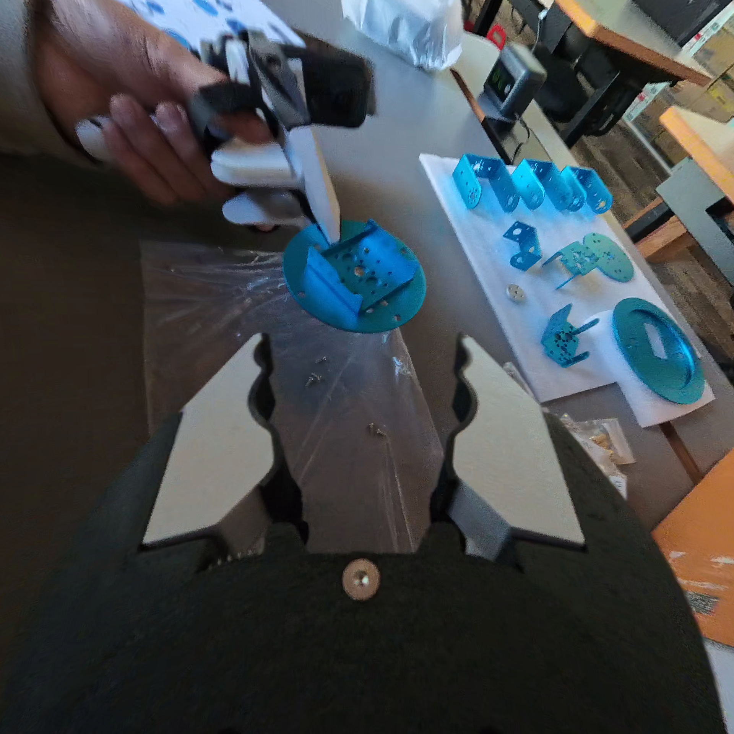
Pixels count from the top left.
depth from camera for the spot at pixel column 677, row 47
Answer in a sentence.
The spot at pixel column 677, row 47 is at a depth of 129.0 cm.

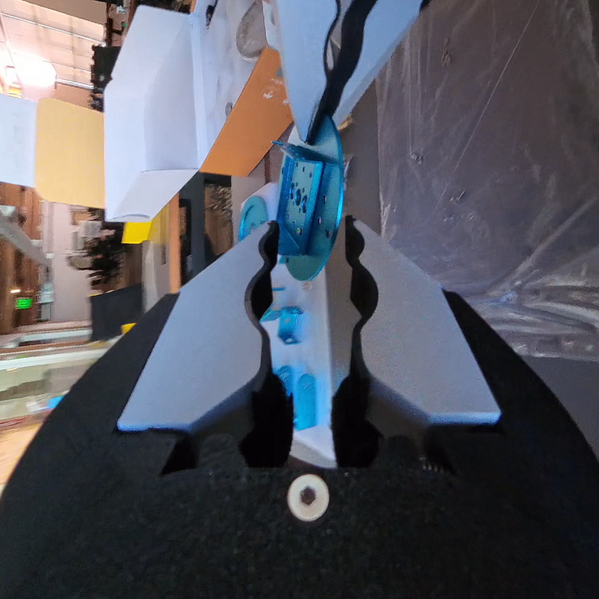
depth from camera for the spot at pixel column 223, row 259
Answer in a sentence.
The spot at pixel column 223, row 259 is at a depth of 10.8 cm.

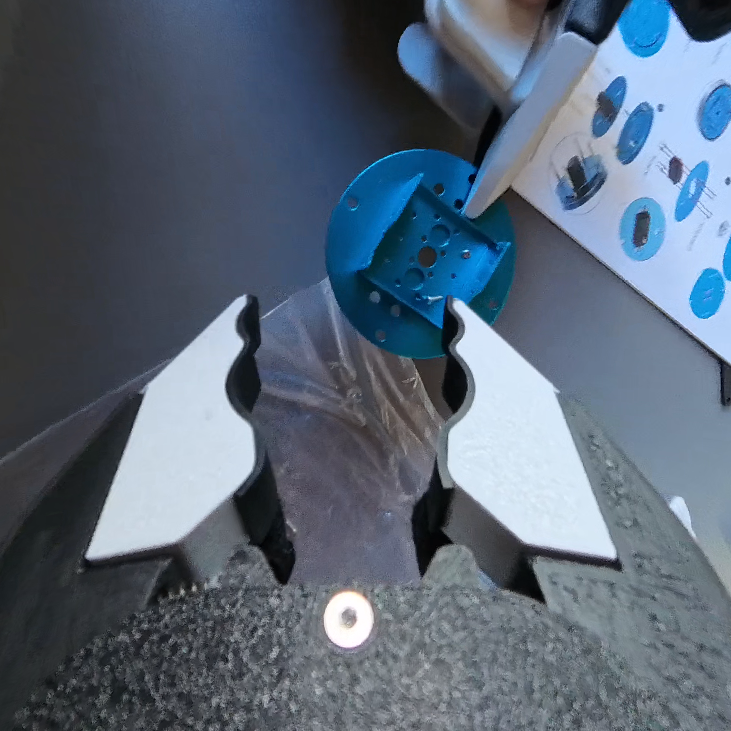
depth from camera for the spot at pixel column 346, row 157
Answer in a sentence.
The spot at pixel column 346, row 157 is at a depth of 18.9 cm.

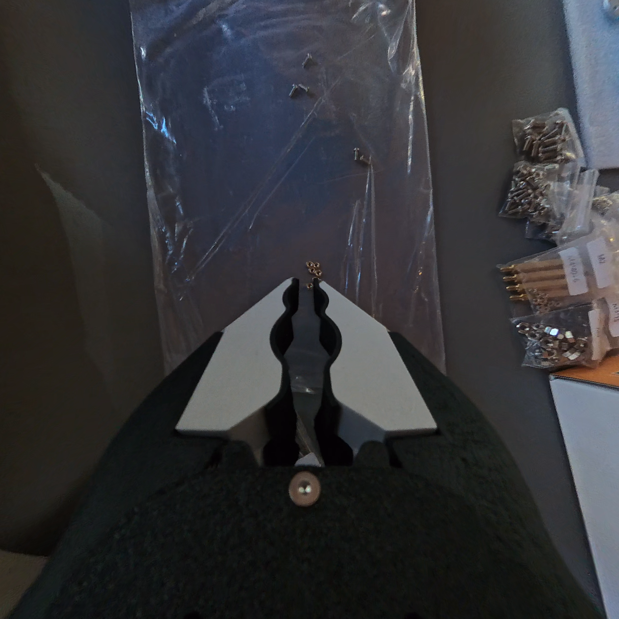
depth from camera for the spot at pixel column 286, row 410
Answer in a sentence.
The spot at pixel column 286, row 410 is at a depth of 7.9 cm.

